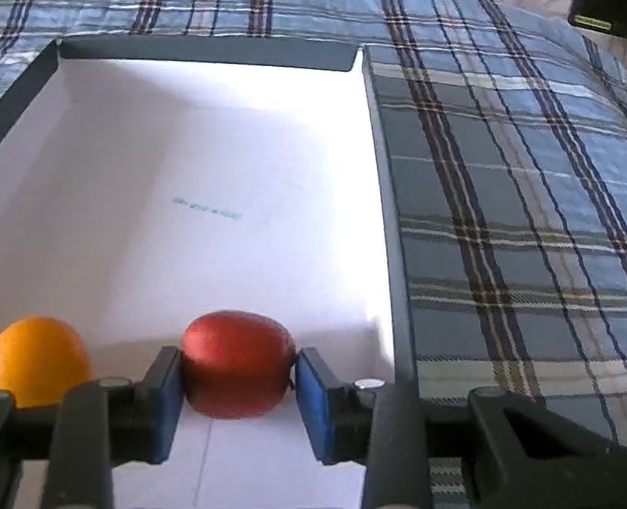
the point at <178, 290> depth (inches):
8.1
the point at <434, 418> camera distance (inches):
3.5
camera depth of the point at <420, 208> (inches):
10.0
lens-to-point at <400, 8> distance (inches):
15.8
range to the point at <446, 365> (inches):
7.7
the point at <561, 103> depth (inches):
13.0
